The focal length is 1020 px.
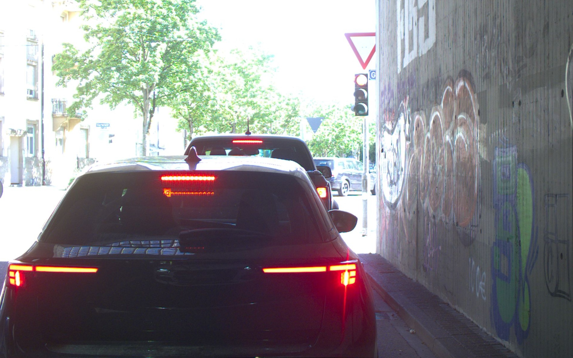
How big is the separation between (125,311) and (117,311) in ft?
0.13

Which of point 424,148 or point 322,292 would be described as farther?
point 424,148

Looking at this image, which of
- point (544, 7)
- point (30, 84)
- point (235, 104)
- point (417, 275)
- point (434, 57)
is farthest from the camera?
point (235, 104)

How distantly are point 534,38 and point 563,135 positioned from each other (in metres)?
0.99

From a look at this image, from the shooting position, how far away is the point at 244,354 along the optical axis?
14.2 ft

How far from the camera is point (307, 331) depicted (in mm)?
4325

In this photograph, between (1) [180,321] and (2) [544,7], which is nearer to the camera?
(1) [180,321]

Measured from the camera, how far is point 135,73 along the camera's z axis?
2146 inches

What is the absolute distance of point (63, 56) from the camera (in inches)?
2434

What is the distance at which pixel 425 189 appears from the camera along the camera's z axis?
1199 cm

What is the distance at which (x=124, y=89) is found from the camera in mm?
58870

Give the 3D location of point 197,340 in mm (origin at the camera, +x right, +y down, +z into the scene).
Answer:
(-362, 684, 4256)

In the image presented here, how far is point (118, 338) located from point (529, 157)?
3.88 meters

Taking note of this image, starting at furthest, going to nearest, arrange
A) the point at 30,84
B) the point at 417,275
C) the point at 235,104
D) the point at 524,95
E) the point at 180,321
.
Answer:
the point at 235,104 → the point at 30,84 → the point at 417,275 → the point at 524,95 → the point at 180,321

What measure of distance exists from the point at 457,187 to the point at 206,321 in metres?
6.05

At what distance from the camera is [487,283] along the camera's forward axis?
862cm

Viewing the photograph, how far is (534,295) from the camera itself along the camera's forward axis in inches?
281

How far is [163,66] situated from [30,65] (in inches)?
350

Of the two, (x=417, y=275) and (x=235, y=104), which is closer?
(x=417, y=275)

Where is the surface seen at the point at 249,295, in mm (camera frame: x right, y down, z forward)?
(-154, 527, 4501)

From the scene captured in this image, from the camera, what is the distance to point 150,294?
169 inches

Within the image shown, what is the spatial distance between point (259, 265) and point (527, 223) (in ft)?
11.2

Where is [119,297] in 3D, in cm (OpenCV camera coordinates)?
(-70, 52, 436)
